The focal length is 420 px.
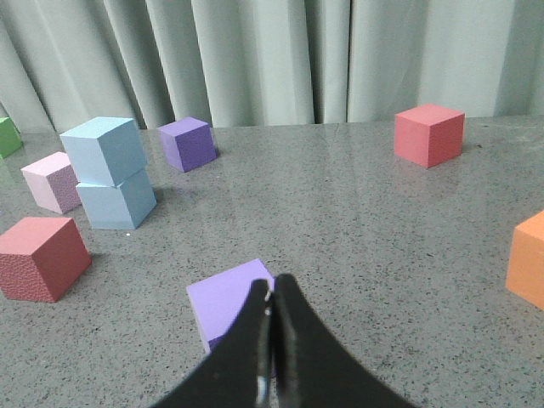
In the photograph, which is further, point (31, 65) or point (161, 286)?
point (31, 65)

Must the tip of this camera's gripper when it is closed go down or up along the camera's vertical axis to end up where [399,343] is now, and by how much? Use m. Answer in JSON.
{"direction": "down", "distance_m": 0.082}

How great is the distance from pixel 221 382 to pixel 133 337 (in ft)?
1.077

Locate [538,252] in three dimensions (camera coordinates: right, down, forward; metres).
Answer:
(0.201, 0.043, 0.316)

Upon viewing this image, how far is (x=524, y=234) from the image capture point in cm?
32.1

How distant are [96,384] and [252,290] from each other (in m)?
0.283

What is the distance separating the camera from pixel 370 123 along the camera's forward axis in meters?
0.709

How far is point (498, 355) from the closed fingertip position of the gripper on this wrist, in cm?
25.9

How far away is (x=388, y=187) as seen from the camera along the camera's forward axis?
1.718ft

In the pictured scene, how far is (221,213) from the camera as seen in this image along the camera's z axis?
519 mm

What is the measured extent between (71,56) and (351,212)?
0.625m

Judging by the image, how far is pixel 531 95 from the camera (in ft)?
2.216

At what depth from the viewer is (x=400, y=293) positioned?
0.366 metres

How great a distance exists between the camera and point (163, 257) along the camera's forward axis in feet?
1.501

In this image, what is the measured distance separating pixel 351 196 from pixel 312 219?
67 mm

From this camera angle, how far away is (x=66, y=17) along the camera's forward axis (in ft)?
2.472

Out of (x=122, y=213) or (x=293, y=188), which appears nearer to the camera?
(x=122, y=213)

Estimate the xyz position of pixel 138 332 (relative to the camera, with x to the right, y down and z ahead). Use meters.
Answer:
(-0.114, 0.121, 0.367)

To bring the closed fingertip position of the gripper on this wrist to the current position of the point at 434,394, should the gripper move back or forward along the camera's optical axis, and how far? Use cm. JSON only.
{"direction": "forward", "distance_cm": 16.7}

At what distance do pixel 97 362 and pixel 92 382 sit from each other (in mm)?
18

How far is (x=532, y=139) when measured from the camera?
0.583 meters

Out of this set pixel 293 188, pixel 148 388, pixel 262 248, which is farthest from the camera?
pixel 293 188

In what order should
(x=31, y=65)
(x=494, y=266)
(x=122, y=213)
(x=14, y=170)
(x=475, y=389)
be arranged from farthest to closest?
(x=31, y=65) > (x=14, y=170) > (x=122, y=213) > (x=494, y=266) > (x=475, y=389)

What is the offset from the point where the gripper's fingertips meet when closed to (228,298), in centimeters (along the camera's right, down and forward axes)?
(-3.3, 4.3, 18.5)

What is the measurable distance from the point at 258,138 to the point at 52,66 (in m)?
0.453

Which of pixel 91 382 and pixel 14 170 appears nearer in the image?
pixel 91 382

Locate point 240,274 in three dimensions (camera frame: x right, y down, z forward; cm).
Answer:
(-2.2, 6.2, 32.1)
